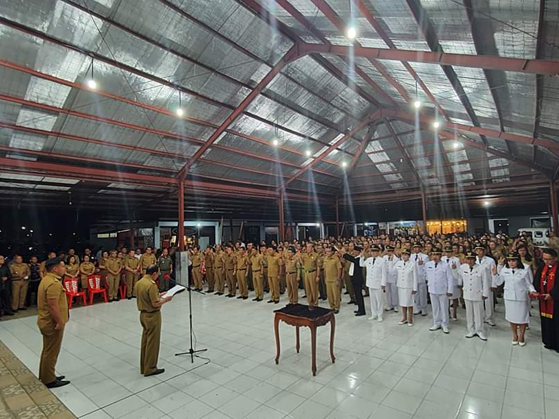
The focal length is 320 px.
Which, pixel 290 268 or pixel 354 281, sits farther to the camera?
pixel 290 268

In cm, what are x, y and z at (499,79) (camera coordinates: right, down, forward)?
(480, -285, 658)

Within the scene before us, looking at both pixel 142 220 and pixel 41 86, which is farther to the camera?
pixel 142 220

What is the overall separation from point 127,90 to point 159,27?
215 centimetres

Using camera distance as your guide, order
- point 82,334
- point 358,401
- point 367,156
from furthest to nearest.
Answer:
1. point 367,156
2. point 82,334
3. point 358,401

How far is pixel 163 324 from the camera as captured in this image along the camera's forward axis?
7270 millimetres

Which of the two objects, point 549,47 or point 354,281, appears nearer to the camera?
point 549,47

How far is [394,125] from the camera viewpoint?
1500 centimetres

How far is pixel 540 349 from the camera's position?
15.0 ft

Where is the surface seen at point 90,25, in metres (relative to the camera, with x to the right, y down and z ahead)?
(-4.02, -3.95, 7.10)

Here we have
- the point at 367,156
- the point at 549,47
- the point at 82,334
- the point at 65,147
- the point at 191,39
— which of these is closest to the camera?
the point at 549,47

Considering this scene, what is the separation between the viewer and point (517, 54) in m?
5.17

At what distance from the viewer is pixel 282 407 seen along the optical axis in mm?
3504

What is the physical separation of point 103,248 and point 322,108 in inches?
503

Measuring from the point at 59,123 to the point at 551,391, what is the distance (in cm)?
1156

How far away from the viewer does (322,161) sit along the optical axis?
16.8 m

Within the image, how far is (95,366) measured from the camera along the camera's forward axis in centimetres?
511

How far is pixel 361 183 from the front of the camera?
20.1 m

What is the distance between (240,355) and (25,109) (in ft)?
26.7

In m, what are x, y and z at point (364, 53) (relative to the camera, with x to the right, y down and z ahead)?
(1.99, -3.62, 7.22)

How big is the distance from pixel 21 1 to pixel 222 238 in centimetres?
1682

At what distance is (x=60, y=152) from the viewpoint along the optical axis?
33.0 ft

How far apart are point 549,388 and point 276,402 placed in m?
3.18
